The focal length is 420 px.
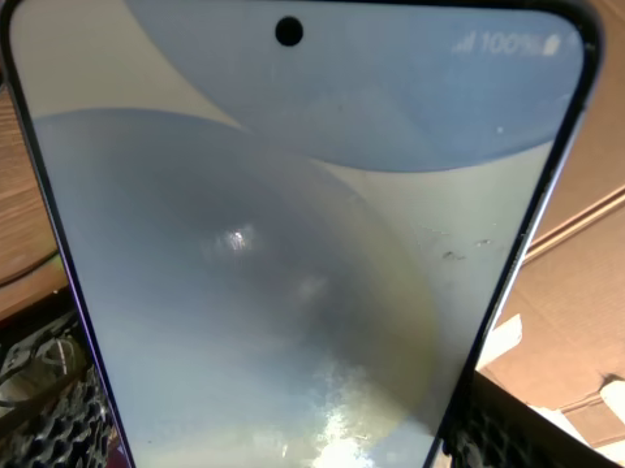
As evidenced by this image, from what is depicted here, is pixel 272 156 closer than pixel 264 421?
Yes

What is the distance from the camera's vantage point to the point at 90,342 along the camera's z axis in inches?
3.07

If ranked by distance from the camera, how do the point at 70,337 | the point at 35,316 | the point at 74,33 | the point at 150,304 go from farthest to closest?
the point at 70,337, the point at 35,316, the point at 150,304, the point at 74,33

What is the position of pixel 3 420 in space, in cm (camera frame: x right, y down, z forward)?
(-4.9, 3.0, 6.3)

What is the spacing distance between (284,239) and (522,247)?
0.037 meters

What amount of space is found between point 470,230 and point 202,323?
4.8 centimetres

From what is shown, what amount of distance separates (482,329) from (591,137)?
0.745 m

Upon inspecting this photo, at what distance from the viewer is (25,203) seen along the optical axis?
271mm

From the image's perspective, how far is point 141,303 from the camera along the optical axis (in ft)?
0.239

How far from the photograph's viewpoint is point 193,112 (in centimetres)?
5.7

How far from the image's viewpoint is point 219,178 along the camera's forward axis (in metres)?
0.062

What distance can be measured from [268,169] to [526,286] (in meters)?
0.859

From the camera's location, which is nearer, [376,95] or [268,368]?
[376,95]

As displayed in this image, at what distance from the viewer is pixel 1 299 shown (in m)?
0.348

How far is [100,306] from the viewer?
73mm

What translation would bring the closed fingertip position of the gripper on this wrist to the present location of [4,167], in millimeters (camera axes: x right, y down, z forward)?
(-169, -72, 134)

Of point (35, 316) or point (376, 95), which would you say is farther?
point (35, 316)

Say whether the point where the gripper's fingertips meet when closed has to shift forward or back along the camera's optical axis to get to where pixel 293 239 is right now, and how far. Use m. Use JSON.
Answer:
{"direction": "back", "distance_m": 0.028}

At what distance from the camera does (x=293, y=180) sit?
2.44 inches

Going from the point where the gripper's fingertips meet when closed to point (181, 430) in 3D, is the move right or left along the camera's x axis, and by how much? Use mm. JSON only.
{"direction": "left", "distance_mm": 21}

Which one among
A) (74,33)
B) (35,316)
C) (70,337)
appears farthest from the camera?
(70,337)

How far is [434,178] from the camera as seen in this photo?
6.2cm

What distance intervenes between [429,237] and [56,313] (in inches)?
18.03

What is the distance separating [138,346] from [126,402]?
0.67 inches

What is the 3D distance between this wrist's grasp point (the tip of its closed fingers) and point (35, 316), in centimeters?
41.4

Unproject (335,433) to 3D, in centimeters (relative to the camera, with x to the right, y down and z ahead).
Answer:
(0.5, 4.2, 9.0)

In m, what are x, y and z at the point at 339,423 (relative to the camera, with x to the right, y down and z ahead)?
(0.005, 0.039, 0.088)
